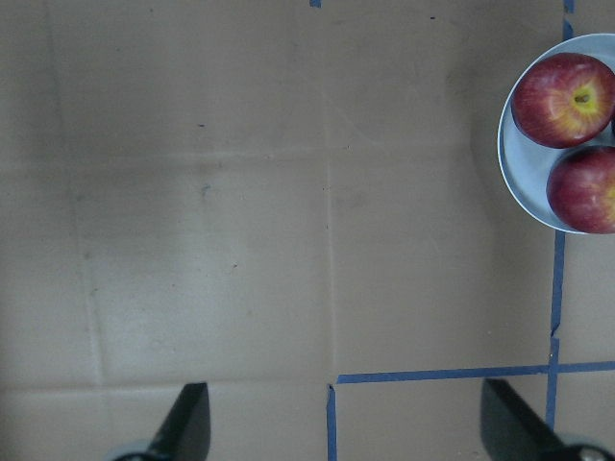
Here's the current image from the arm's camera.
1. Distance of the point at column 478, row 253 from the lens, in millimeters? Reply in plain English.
The distance from the camera to the point at column 478, row 253 is 454 mm.
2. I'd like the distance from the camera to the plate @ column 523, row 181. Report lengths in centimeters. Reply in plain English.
The plate @ column 523, row 181 appears at a camera distance of 43.5 cm.
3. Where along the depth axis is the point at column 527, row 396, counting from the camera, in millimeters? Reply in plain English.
In this image, the depth of the point at column 527, row 396 is roughly 481 mm.
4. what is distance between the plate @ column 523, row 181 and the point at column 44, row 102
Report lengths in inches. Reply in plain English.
The vector from the plate @ column 523, row 181 to the point at column 44, row 102 has a length of 18.3 in.
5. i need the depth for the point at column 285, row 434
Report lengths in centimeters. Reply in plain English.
The distance between the lens and the point at column 285, row 434 is 48.8 cm.
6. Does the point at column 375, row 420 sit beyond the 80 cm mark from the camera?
nope
